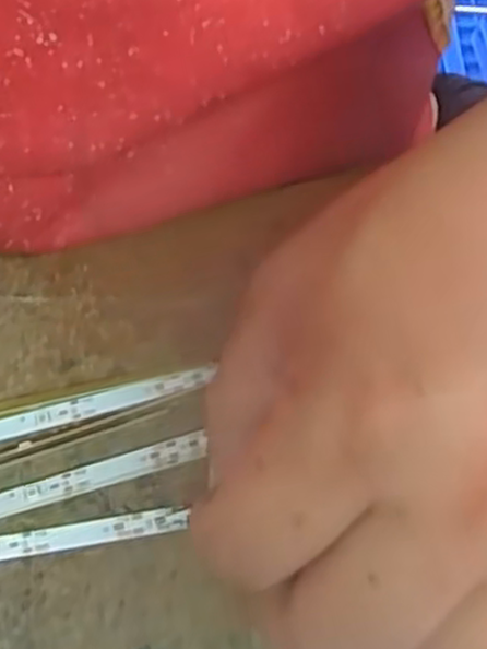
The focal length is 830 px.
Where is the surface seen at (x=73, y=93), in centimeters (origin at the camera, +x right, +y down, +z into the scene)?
(-4.1, -5.6, 19.5)

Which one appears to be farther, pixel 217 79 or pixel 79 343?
pixel 79 343

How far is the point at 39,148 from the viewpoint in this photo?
202 mm

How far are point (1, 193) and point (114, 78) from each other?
4.5 centimetres

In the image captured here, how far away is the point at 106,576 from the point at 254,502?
0.074m

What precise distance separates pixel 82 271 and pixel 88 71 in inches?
2.93

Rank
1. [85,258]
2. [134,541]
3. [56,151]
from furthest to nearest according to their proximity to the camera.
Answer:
1. [85,258]
2. [134,541]
3. [56,151]

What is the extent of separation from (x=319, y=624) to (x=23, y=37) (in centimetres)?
13.9

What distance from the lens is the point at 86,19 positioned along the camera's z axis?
182 millimetres

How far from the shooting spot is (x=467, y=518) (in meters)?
0.155

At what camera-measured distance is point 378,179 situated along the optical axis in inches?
7.18

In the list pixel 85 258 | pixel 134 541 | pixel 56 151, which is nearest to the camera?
pixel 56 151

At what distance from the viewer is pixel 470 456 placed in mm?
153

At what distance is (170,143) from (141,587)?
0.121m

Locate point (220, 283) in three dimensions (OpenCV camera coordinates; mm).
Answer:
(-7, -13, 253)

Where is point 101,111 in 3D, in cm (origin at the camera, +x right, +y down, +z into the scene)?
(-3.5, -5.3, 20.1)

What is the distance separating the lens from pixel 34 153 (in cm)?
20.3

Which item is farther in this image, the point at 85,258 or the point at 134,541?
the point at 85,258

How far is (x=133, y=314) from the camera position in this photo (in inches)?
9.80

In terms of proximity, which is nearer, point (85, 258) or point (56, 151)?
point (56, 151)

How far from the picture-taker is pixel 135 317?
0.249 metres

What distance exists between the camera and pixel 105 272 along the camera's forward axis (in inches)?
9.95
